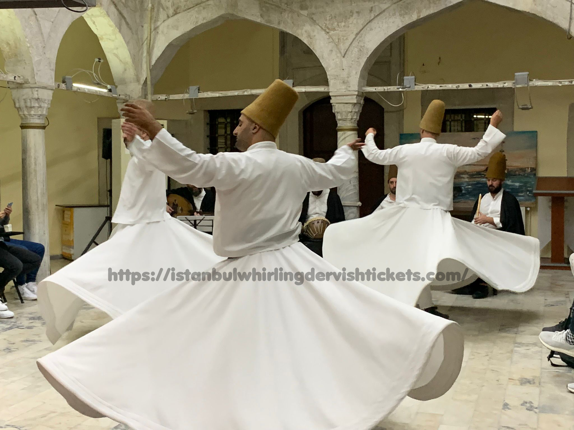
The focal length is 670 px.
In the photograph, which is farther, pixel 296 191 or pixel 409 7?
pixel 409 7

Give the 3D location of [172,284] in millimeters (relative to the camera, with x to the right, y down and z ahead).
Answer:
(-853, 517, 4988)

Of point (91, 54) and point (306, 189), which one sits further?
point (91, 54)

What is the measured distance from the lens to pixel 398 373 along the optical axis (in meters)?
2.68

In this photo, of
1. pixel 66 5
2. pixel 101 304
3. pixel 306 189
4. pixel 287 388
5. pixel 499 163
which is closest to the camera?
pixel 287 388

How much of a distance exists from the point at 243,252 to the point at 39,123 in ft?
18.8

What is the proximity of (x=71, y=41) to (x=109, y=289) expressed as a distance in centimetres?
714

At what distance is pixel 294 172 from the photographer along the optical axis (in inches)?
123

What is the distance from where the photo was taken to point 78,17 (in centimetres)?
859

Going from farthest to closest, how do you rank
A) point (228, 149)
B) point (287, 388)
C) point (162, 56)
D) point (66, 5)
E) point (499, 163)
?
1. point (228, 149)
2. point (162, 56)
3. point (499, 163)
4. point (66, 5)
5. point (287, 388)

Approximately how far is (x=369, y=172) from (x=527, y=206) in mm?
2641

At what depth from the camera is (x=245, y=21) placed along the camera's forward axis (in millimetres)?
11844

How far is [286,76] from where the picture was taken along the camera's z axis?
11.6 m

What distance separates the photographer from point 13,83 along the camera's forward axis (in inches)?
308

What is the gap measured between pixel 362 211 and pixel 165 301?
890cm

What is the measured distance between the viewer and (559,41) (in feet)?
33.1

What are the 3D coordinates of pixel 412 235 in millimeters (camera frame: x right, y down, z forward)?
(1043, 168, 5559)

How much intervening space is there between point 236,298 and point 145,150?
74cm

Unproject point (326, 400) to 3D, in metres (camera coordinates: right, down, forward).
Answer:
(0.16, 0.75, 2.72)

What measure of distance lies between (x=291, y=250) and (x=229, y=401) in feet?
2.45

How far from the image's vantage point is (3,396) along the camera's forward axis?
398 centimetres

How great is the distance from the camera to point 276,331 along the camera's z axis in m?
2.85

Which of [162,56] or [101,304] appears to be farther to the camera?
[162,56]
